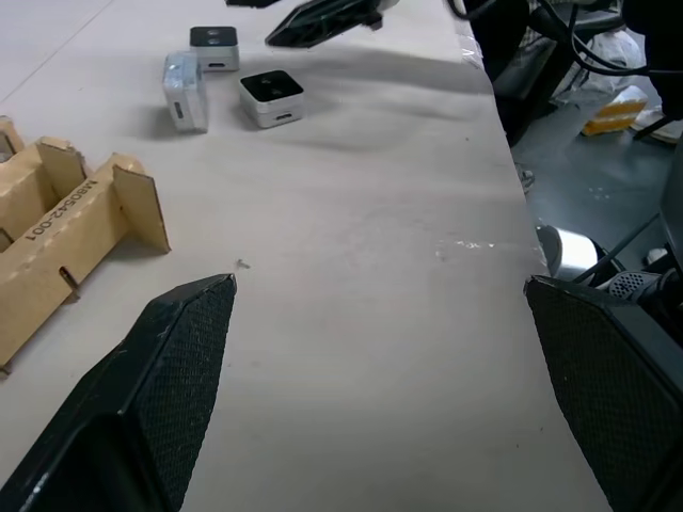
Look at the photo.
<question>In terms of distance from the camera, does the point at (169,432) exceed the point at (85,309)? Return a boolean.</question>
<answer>False</answer>
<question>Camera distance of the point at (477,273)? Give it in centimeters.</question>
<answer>23.8</answer>
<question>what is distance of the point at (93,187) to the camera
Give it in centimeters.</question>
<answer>20.2</answer>
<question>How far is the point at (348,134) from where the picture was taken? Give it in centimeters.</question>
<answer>31.0</answer>
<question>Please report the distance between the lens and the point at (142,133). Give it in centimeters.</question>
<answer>28.6</answer>
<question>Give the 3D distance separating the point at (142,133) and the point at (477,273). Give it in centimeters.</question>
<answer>23.9</answer>
